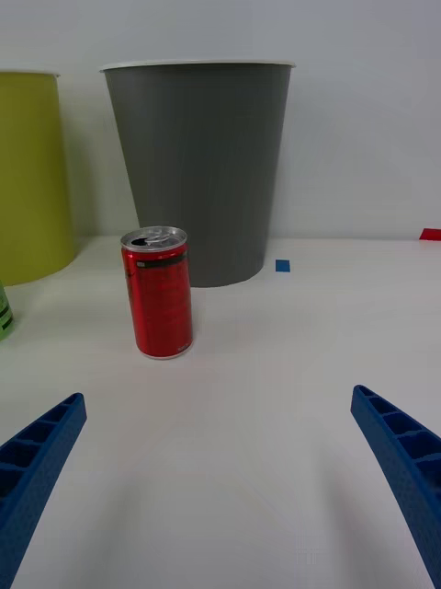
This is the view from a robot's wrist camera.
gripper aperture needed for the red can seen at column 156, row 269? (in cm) 5.1 centimetres
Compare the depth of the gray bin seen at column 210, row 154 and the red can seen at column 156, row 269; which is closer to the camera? the red can
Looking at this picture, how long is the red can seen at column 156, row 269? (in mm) 114 millimetres
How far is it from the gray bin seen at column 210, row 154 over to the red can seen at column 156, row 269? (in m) 0.148 metres
